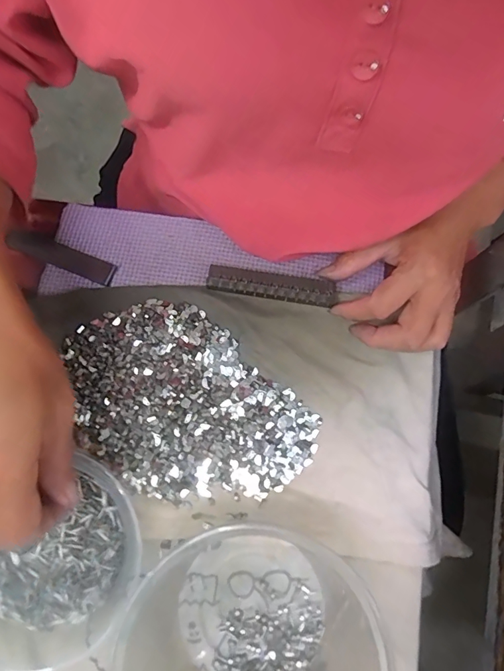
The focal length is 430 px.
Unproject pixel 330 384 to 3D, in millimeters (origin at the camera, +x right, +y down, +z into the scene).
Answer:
(58, 36, 317)

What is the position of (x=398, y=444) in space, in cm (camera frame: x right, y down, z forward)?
(10.5, 7.7, 31.1)

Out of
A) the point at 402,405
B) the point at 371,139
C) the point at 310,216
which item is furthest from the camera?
the point at 402,405

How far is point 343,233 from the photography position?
0.292 meters

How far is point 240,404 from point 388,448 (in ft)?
0.362

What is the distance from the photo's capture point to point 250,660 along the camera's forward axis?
292mm

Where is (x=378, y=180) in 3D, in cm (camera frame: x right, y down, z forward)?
(7.7, -9.4, 25.3)

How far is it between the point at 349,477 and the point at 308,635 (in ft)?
0.341

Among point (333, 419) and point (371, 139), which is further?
point (333, 419)

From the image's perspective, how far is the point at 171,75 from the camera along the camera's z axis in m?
0.216

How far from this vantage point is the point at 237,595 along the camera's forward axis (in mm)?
302

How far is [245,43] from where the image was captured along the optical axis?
0.191 meters

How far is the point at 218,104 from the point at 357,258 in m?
0.147

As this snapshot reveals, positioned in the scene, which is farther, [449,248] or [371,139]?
[449,248]

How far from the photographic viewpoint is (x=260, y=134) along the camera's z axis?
0.782 ft

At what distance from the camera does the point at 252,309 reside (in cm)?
32.7

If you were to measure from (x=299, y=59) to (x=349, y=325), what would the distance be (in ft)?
0.616

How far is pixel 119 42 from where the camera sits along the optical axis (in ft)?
0.706

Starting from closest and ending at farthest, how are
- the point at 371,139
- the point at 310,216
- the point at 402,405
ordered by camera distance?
the point at 371,139 < the point at 310,216 < the point at 402,405

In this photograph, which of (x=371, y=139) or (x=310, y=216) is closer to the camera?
(x=371, y=139)

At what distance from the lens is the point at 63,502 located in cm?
22.8

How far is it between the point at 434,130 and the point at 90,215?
267 mm

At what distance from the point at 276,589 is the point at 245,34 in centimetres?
33.2
